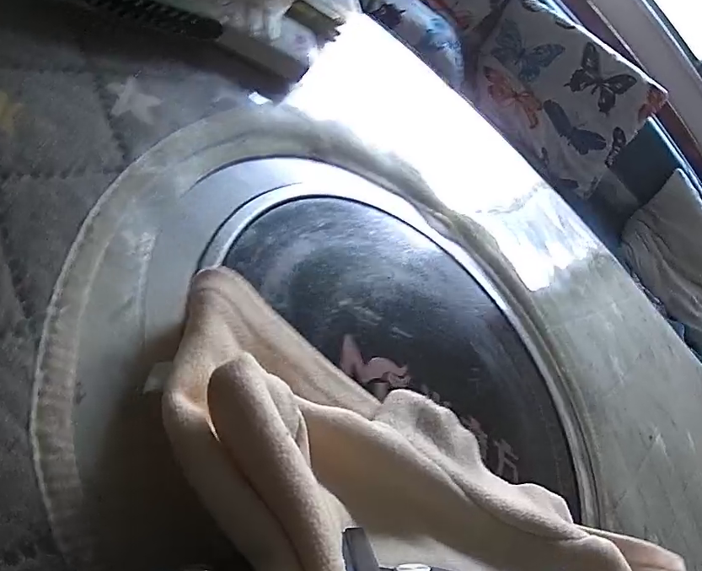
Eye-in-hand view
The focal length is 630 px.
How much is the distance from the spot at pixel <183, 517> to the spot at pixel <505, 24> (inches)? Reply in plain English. The real-world distance between the spot at pixel <183, 517> and the spot at pixel <505, 24> is approximately 76 in.
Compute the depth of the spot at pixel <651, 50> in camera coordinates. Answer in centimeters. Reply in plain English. The camera sees the spot at pixel <651, 50> at a depth of 249 cm.
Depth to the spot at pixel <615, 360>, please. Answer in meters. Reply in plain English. The spot at pixel <615, 360> appears at a camera distance of 0.46 m.
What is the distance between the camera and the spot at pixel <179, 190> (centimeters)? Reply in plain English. Looking through the camera, the spot at pixel <179, 190> is about 23 cm away.
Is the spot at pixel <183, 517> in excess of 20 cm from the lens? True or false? False
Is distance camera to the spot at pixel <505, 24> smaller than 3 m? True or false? True
